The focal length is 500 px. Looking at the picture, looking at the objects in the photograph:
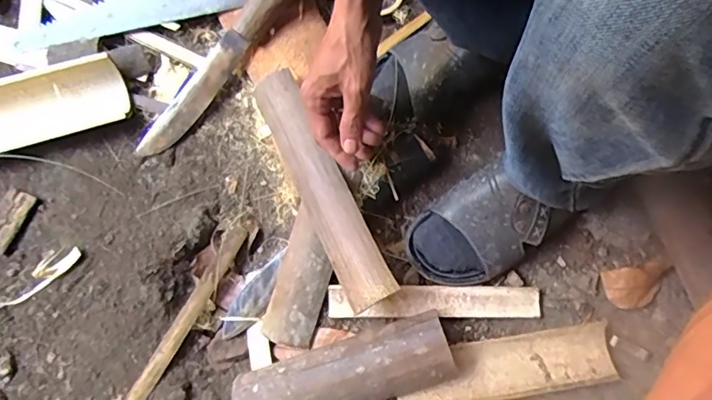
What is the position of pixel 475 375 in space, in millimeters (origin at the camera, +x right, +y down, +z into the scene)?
(127, 183, 527)

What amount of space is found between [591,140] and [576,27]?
0.091 meters

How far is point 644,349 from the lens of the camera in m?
0.530

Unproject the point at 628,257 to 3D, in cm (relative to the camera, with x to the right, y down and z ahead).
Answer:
(31.2, 6.5, 56.0)

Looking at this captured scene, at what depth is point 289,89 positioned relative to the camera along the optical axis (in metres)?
0.578

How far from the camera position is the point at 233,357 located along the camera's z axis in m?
0.584

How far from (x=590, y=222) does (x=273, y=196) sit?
0.370 meters

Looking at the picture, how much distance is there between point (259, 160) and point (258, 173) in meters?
0.016

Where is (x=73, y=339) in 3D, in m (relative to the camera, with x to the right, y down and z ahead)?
(-0.307, 0.152, 0.574)

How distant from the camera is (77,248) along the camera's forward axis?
59.4 centimetres

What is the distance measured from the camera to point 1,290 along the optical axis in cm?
58.9

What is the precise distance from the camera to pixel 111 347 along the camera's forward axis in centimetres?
56.9

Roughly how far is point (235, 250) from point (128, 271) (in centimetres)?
11.8

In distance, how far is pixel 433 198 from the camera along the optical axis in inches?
23.49

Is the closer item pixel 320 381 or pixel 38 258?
pixel 320 381

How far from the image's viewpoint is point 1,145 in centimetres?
63.4

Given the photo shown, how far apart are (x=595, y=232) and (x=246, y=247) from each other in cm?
41.0

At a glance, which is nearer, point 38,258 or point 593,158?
point 593,158

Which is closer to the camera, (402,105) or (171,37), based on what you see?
(402,105)

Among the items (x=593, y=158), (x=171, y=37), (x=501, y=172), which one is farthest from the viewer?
(x=171, y=37)

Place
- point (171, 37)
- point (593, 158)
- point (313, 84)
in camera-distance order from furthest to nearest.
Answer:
1. point (171, 37)
2. point (313, 84)
3. point (593, 158)

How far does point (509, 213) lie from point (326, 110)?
0.218 m

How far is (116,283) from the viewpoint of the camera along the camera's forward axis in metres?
0.585
